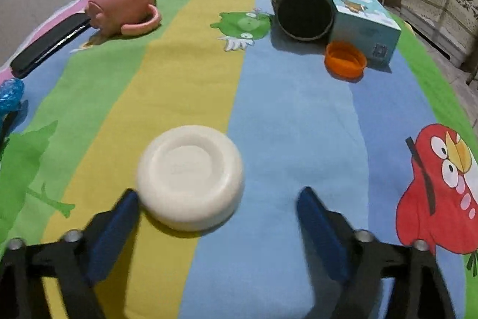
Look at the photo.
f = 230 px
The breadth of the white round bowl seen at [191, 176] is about 5.6 centimeters.
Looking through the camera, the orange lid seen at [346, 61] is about 18.0 centimeters away.
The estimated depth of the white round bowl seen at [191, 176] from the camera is 11.1 centimeters.
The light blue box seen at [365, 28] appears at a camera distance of 16.4 centimeters.
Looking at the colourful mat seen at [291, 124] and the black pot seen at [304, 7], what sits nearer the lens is the colourful mat.
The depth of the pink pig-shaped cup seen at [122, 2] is 21.8 centimeters.
